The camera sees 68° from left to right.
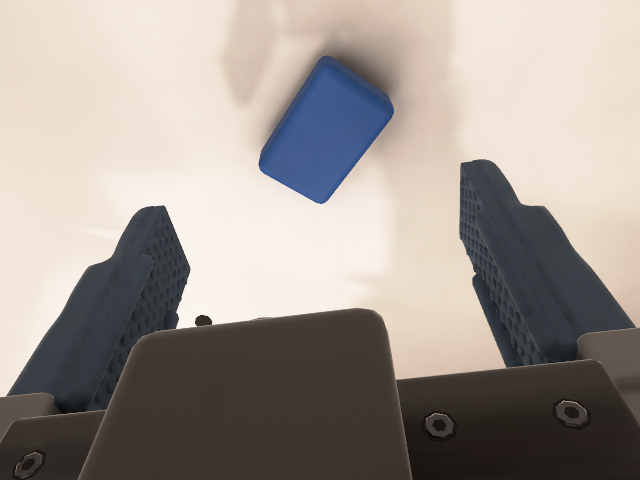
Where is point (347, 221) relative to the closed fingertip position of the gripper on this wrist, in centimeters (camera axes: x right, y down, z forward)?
(1.5, -0.2, 7.0)

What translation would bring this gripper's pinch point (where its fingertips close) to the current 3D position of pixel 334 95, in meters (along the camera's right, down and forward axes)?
(0.007, -0.046, 0.015)

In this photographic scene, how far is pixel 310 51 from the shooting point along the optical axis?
18.2 centimetres

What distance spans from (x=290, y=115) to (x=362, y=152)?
0.105 feet

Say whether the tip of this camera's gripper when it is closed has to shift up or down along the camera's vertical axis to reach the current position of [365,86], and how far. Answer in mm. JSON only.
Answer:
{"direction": "up", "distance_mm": 50}

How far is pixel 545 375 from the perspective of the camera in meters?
0.069

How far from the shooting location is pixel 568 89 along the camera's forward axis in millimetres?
192

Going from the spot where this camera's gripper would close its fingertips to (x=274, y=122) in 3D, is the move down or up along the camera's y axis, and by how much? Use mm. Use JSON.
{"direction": "up", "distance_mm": 42}

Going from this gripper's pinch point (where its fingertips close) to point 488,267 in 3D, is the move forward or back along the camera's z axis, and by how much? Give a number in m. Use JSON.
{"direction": "back", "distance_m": 0.032}

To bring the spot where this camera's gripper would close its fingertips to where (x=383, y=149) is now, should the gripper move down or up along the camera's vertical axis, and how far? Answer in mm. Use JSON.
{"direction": "up", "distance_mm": 33}

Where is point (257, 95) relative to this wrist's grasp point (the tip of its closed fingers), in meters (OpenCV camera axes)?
(-0.024, -0.052, 0.033)

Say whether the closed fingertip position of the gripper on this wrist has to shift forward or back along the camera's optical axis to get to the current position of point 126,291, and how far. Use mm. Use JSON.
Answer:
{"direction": "back", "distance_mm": 38}

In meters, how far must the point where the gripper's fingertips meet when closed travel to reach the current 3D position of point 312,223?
0.070

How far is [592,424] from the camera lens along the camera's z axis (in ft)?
0.205

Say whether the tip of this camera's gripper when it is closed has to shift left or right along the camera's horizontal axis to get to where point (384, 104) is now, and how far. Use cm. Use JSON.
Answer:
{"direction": "right", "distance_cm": 2.6}

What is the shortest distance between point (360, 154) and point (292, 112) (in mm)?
32

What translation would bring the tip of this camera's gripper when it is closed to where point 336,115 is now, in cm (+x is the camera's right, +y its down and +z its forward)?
(0.8, -4.0, 2.0)

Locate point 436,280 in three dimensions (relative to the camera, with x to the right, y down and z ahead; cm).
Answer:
(6.2, 2.2, 25.0)

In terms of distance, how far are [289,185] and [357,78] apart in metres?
0.050

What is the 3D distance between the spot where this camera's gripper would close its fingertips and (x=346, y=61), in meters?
0.069
